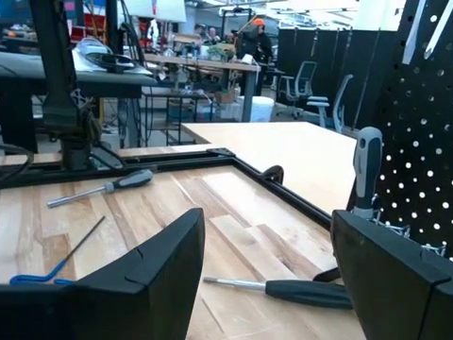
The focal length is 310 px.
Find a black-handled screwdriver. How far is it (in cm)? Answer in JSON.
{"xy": [320, 294], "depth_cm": 37.1}
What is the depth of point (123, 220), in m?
0.516
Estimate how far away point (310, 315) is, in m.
0.369
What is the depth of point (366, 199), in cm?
35.1
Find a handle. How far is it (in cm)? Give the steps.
Pixel: (368, 149)
Edges: (355, 170), (378, 174)
Apparent size = √((378 − 355)² + (174 − 170)²) = 23 px
Actual size ≈ 2.5 cm
Depth = focal length × actual size / apparent size = 310 × 2.5 / 23 = 33.7 cm
